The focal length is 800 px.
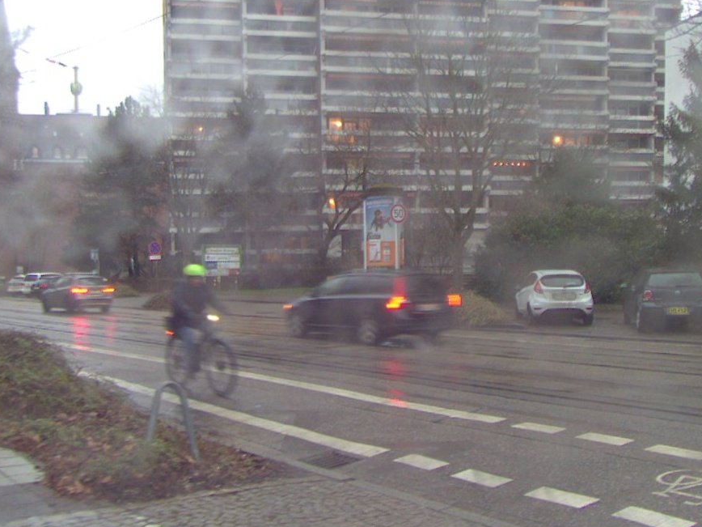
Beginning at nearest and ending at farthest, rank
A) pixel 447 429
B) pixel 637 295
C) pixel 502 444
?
pixel 502 444, pixel 447 429, pixel 637 295

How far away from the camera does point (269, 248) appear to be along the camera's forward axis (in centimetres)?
5923

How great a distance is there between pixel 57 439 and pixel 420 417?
12.4ft

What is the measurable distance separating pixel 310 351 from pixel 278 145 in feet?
139

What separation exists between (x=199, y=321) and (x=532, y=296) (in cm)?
1267

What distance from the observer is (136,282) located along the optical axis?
5536 cm

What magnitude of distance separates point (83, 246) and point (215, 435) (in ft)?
196

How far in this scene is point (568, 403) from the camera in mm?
8998

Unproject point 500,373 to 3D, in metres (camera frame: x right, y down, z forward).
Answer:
(2.12, 1.51, 11.49)

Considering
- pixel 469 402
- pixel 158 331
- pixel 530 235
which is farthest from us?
pixel 530 235

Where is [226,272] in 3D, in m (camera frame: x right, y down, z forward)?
(-7.99, 0.54, 50.49)

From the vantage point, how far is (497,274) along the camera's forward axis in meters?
30.2

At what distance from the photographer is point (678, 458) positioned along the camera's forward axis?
21.9 ft

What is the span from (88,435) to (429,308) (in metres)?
9.15

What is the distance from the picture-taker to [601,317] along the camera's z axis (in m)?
22.1

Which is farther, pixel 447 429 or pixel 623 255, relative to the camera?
pixel 623 255

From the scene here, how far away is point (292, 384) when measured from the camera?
10.8 metres

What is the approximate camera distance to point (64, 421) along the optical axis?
26.2ft

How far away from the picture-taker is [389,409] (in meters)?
9.11

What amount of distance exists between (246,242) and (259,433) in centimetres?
5113

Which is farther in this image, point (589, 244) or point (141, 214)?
point (141, 214)

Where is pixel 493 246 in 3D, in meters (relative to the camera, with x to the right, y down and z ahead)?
(5.29, -0.60, 30.28)

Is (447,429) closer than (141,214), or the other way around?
(447,429)
